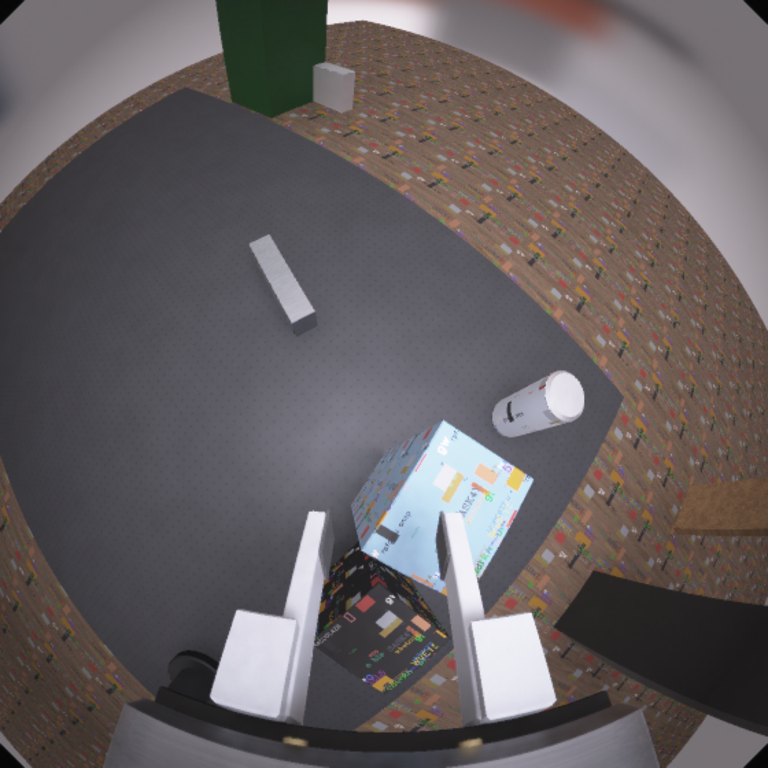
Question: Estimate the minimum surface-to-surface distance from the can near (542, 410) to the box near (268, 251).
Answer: 25.7 cm.

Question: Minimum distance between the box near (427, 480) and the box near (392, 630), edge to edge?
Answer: 2.4 cm.

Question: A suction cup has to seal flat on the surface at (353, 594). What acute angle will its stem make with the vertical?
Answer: 90°.

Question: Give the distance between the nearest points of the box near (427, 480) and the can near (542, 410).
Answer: 11.0 cm.

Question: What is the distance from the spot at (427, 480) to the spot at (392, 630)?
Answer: 12.8 cm.

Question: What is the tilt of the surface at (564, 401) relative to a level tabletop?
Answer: 0°.

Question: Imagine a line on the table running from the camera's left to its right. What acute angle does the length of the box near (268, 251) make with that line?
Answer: 58°.

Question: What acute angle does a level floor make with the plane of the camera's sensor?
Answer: 17°.

